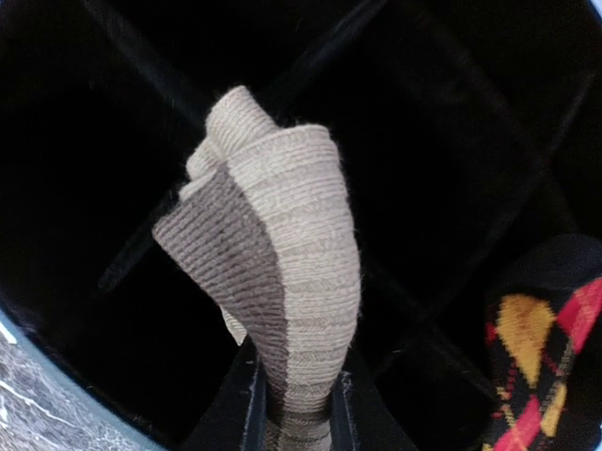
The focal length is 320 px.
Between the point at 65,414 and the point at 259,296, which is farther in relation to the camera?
the point at 65,414

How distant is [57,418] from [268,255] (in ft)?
0.682

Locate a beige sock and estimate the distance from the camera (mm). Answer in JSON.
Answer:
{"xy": [292, 244], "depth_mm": 60}

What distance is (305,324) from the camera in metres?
0.061

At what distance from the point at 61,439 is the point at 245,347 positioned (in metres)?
0.202

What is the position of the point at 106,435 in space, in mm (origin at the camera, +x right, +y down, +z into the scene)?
(-117, 132, 150)

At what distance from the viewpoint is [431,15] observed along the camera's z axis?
0.110m

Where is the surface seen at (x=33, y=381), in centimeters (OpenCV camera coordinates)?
(-16.2, 9.7, 14.0)

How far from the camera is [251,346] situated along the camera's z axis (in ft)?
0.235

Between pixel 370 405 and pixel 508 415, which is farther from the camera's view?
pixel 508 415

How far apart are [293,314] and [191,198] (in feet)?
0.104

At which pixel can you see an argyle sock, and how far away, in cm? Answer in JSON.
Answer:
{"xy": [541, 357], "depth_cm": 11.2}

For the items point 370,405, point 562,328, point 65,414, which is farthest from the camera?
point 65,414

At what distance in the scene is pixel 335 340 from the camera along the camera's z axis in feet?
0.203

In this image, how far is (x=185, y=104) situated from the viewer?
0.129 metres

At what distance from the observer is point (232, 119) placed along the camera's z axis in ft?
0.204

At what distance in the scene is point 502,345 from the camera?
0.121 m

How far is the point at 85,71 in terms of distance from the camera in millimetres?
119

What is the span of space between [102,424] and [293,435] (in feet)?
0.527
